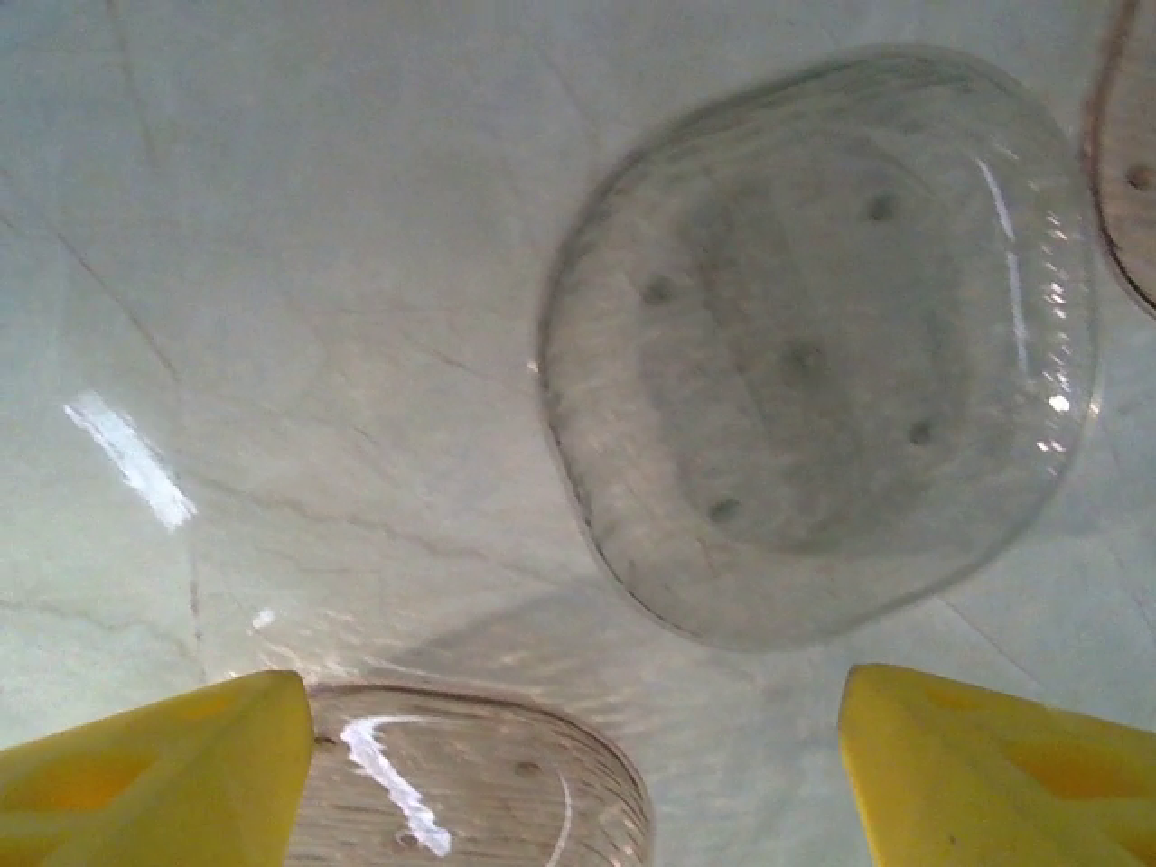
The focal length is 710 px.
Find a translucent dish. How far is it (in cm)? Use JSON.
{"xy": [817, 365], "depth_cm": 19.5}
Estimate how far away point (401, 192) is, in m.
0.166
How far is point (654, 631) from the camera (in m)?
0.213
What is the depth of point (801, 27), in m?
0.168
